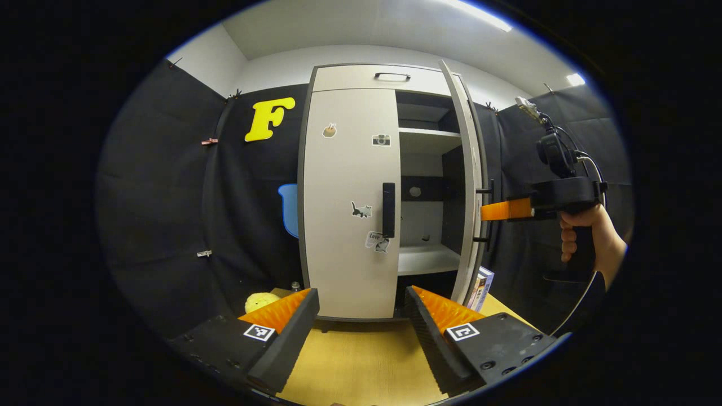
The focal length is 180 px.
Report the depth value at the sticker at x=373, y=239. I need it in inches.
Roughly 18 inches from the viewpoint.
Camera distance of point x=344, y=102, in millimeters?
Point x=344, y=102 sits about 448 millimeters away.
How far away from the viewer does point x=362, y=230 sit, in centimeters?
Roughly 47 centimeters from the viewpoint.
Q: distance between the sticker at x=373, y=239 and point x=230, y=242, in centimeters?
88 centimeters
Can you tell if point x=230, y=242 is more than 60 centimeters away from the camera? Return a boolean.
True
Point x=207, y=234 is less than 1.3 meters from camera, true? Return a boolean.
True
